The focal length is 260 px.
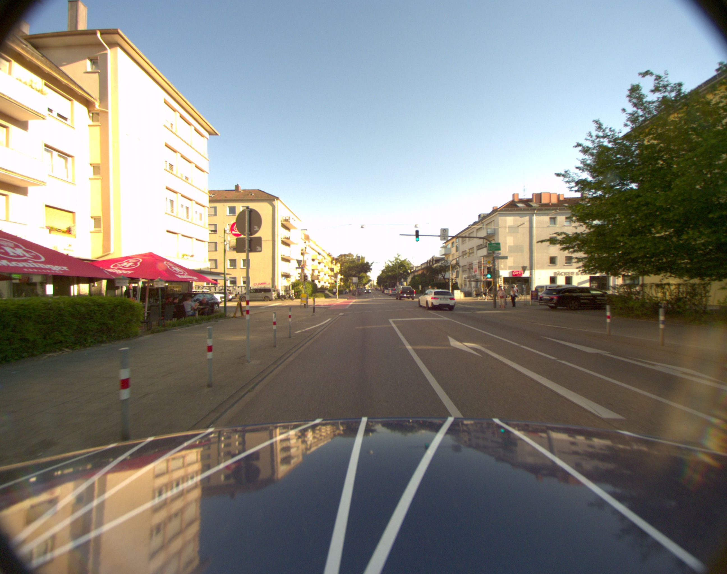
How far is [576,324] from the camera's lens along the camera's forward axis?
34.7 ft

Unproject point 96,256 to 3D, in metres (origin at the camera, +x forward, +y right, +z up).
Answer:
(13.23, -13.88, 1.75)

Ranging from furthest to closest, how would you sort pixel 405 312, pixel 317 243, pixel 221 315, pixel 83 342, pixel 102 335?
pixel 317 243 > pixel 405 312 > pixel 221 315 > pixel 102 335 > pixel 83 342

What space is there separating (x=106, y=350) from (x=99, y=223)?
1100 centimetres

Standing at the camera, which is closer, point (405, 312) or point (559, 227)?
point (405, 312)

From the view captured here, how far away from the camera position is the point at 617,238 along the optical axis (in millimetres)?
10008

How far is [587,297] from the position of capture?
1560 centimetres

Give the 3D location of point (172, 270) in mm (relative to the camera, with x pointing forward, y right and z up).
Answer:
(10951, -8248, 815)

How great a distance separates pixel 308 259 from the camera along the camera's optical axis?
55874 millimetres

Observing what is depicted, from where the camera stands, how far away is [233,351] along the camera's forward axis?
687 cm

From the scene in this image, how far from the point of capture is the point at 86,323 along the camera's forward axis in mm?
6208

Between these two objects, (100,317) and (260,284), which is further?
(260,284)

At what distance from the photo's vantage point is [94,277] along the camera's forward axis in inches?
287

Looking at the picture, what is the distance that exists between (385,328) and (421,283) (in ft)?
175

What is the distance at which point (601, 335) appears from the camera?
832 centimetres

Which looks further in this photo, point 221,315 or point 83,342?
point 221,315

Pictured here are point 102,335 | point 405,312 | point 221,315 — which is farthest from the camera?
point 405,312

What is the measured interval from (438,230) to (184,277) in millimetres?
16064

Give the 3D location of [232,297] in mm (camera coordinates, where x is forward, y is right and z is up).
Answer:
(36003, -18706, -1110)

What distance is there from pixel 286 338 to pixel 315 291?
34.4 meters

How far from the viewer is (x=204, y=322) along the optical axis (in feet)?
36.9

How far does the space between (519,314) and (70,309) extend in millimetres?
18484

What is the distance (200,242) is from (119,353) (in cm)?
1578
